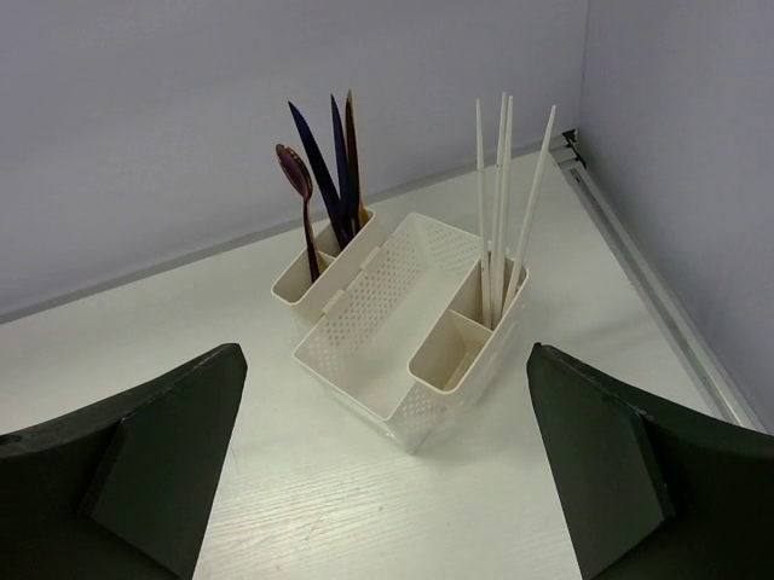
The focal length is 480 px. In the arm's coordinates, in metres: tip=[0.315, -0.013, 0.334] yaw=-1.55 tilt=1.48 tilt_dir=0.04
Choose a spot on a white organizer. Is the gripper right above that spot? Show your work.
White organizer: at (399, 347)
Going straight down, the gripper lands at: (481, 529)
Error right in the image ~ -0.069 m
Error up in the image ~ 0.185 m
Image right, in the arm's axes = (cos(yaw), sin(yaw)) = (cos(-1.55), sin(-1.55)) = (0.021, -1.000)
Image up, in the arm's axes = (-sin(yaw), cos(yaw)) = (1.000, 0.021)
Move = error right * image right + error up * image up = -0.069 * (0.021, -1.000) + 0.185 * (1.000, 0.021) = (0.184, 0.073) m
New position = tip + move = (0.315, -0.013) + (0.184, 0.073) = (0.499, 0.060) m
Distance to move = sqrt(0.184**2 + 0.073**2) = 0.198 m
Lined up (within 0.02 m)? 0.198 >= 0.02, so no
